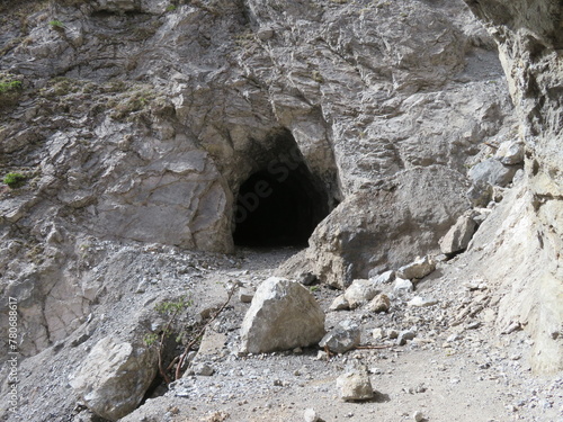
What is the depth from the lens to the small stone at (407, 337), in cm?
602.0
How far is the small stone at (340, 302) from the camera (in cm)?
768.4
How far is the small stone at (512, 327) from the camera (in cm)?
516.8
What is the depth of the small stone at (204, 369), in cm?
620.3
